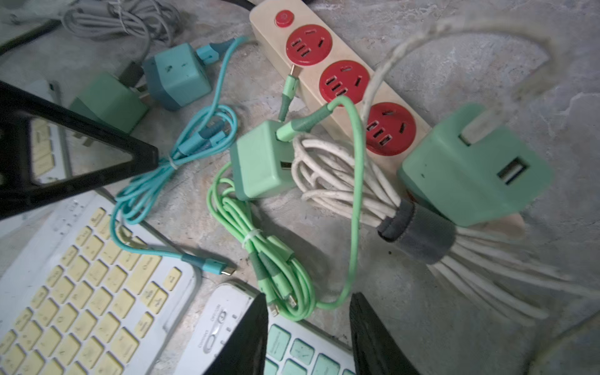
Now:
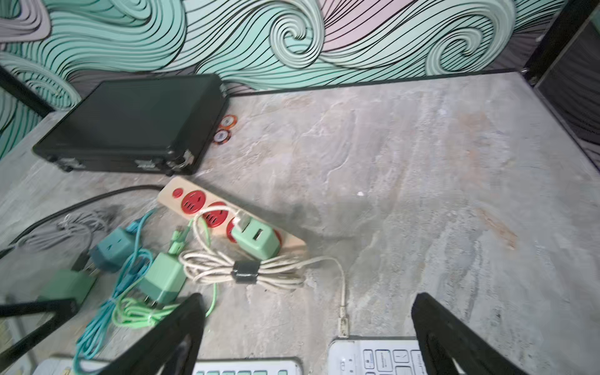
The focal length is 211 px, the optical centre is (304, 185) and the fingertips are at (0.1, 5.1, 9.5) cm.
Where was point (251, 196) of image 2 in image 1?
[399, 81]
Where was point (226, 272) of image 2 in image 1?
[376, 213]
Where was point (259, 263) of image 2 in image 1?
[453, 230]
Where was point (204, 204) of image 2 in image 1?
[327, 57]
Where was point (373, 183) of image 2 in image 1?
out of view
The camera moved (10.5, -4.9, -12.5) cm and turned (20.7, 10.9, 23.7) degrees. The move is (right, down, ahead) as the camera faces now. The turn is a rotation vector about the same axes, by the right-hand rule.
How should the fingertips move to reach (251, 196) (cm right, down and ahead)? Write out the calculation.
Match in image 1: (399, 81)
Lens distortion: small
Without the rotation = (399, 81) rotated by (-20.7, -10.9, -23.7) degrees = (320, 149)
Shift in x = 320 − 251 = 69 px
Pixels from centre = 320 − 304 = 16 px
Depth = (focal length × move right − pixels from centre × move ahead) / shift = (211 × 10.5 − 16 × (-12.5)) / 69 = (2215.5 − (-200)) / 69 = 2415.5 / 69 = 35.0 cm
Right of the camera = (x − centre x) × depth / focal length = (251 − 304) × 35.0 / 211 = -8.8 cm
Down from the camera = (y − centre y) × depth / focal length = (196 − 185) × 35.0 / 211 = 1.8 cm
Offset = (right, down, depth) − fingertips = (-8.8, 1.8, 35.0) − (0.1, 5.1, 9.5) = (-8.9, -3.3, 25.5) cm
Would the fingertips close on that exact spot? no
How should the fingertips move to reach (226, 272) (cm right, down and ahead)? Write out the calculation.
Match in image 1: (376, 213)
Lens distortion: small
Without the rotation = (376, 213) rotated by (-20.7, -10.9, -23.7) degrees = (360, 266)
Shift in x = 360 − 226 = 134 px
Pixels from centre = 360 − 304 = 56 px
Depth = (focal length × move right − pixels from centre × move ahead) / shift = (211 × 10.5 − 56 × (-12.5)) / 134 = (2215.5 − (-700)) / 134 = 2915.5 / 134 = 21.8 cm
Right of the camera ≈ -8.1 cm
Down from the camera ≈ 8.5 cm
Offset = (right, down, depth) − fingertips = (-8.1, 8.5, 21.8) − (0.1, 5.1, 9.5) = (-8.2, 3.4, 12.3) cm
Would the fingertips close on that exact spot? no
